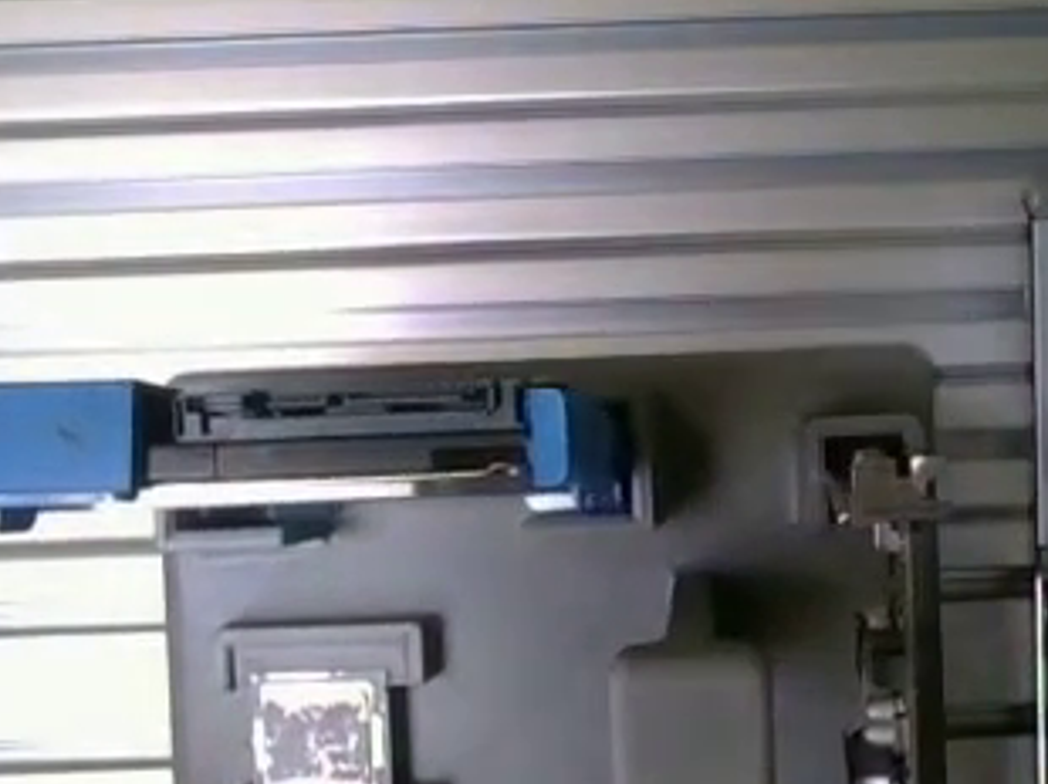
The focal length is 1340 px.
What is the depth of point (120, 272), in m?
0.376
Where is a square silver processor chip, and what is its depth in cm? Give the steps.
Location: (322, 738)
Edges: (251, 740), (390, 740)
Apparent span = 390 - 251 = 139 px
True span: about 3.7 cm
Distance from the camera = focal length * true span / apparent span = 1340 * 3.7 / 139 = 35.7 cm
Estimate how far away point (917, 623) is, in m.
0.297
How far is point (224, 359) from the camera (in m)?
0.377
